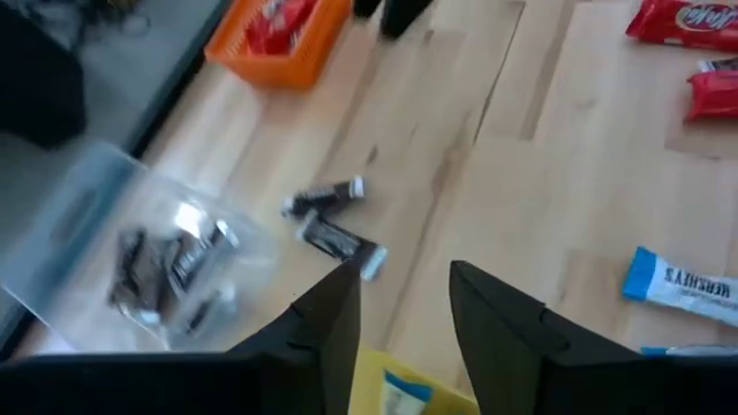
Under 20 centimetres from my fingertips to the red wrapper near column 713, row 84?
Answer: No.
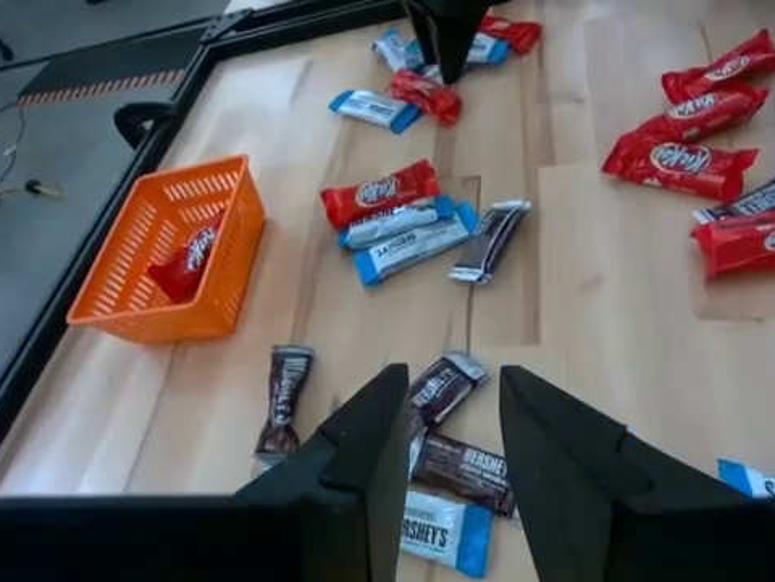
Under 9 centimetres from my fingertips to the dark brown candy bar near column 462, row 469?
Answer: No.
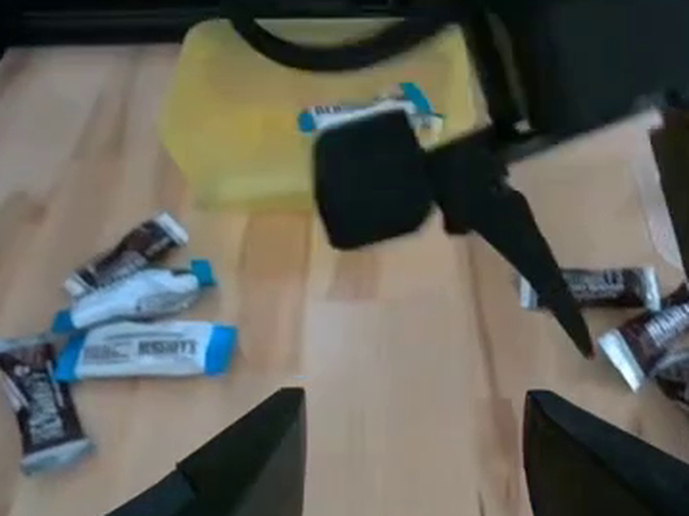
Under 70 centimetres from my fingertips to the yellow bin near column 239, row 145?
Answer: Yes.
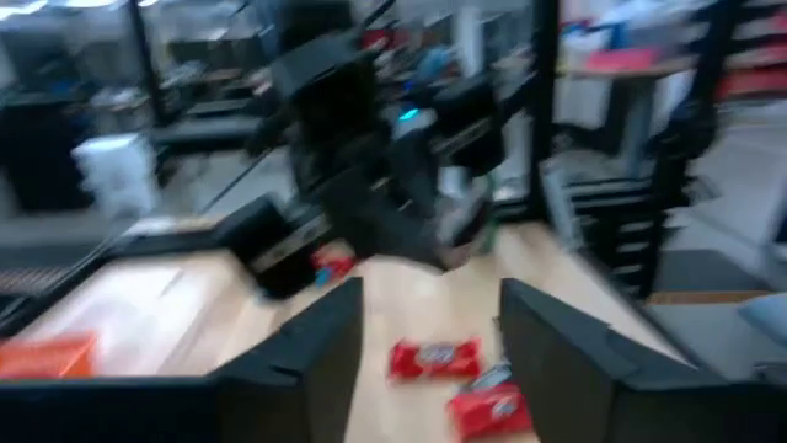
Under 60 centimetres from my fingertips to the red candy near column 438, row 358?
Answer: Yes.
